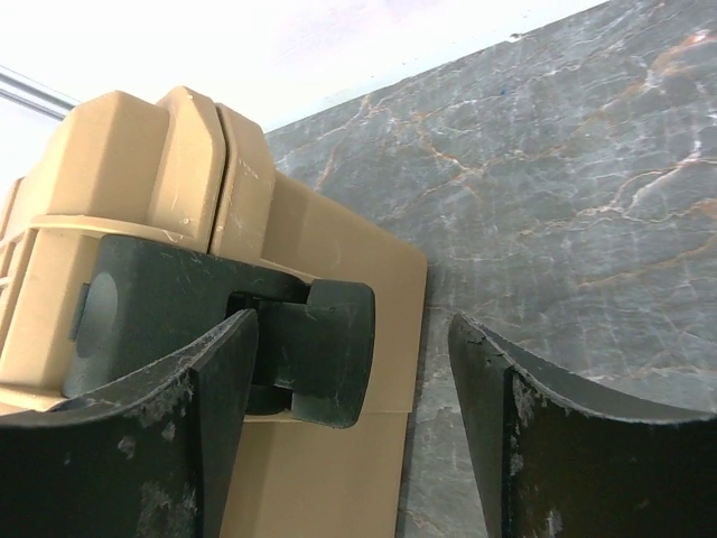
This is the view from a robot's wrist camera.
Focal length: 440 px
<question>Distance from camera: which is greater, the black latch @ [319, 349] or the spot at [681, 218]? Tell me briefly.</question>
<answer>the spot at [681, 218]</answer>
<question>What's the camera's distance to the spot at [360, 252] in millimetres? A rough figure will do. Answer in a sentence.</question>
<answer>Its depth is about 227 millimetres.</answer>
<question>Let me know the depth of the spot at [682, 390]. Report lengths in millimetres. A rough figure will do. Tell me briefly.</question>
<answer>Roughly 190 millimetres.</answer>
